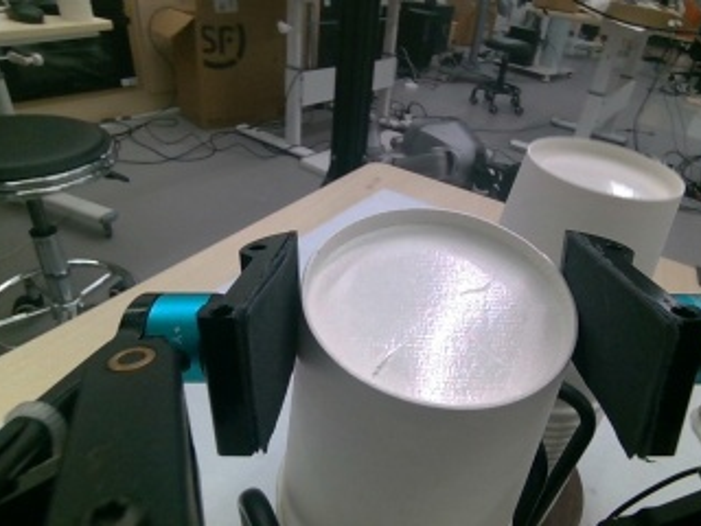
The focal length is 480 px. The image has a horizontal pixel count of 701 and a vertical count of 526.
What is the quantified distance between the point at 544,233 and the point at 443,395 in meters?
0.096

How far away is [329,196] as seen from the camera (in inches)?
23.53

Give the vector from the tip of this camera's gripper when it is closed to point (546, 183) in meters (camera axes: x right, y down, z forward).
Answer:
(0.047, -0.034, 0.041)

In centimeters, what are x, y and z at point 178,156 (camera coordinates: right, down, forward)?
(-74.3, -46.2, 212.9)

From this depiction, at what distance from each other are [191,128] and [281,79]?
0.530 metres

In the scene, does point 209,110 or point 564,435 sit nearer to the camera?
point 564,435

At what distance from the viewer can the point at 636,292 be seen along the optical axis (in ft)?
0.256

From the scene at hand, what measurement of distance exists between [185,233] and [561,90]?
3476 mm

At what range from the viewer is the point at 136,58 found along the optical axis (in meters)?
2.408

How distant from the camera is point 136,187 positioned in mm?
1869

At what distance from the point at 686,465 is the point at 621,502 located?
0.211ft

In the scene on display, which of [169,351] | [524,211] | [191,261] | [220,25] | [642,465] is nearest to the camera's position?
[169,351]

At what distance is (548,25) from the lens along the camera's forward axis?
12.331 ft

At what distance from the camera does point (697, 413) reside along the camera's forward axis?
321 millimetres

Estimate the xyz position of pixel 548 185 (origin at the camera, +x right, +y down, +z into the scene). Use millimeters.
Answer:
(66, -26, 153)

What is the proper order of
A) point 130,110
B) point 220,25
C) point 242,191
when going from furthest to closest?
point 130,110 > point 220,25 > point 242,191

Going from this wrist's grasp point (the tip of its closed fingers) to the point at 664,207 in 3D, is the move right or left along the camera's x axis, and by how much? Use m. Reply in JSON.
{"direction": "right", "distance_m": 0.084}

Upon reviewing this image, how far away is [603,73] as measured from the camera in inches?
91.14

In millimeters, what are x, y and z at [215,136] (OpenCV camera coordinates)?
(-647, -610, 2357)

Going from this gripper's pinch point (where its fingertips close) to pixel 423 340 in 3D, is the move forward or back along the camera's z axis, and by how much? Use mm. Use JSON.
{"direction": "back", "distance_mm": 19}

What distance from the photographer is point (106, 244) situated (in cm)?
154.5

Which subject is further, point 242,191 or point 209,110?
point 209,110

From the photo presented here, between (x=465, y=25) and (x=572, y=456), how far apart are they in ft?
13.821

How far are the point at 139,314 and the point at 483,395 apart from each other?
0.062m

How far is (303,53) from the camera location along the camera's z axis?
2104mm

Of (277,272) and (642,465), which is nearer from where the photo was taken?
(277,272)

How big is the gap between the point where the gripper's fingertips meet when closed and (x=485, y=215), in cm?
50.0
